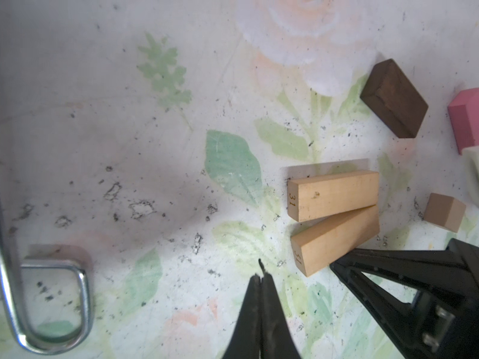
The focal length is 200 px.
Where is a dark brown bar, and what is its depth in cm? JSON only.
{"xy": [394, 98], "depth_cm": 15.3}
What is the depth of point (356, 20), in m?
0.149
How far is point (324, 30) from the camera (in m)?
0.140
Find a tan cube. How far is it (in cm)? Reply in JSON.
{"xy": [443, 212], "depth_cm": 20.1}
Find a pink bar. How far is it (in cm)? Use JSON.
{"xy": [468, 119], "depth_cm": 19.9}
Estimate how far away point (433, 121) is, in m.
0.201
